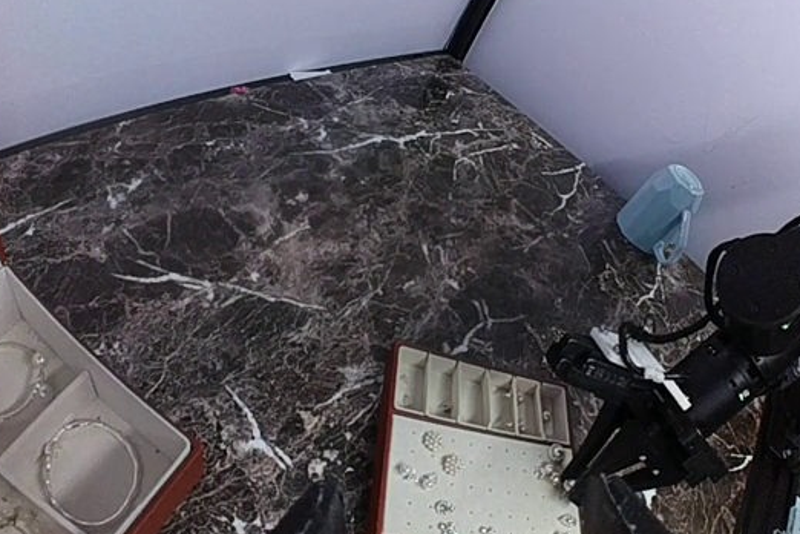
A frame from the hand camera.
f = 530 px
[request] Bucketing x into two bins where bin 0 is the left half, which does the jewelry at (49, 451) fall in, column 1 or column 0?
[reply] Column 0.
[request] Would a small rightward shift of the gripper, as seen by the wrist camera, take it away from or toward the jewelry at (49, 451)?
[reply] Away from.
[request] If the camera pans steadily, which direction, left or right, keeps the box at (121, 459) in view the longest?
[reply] Left.
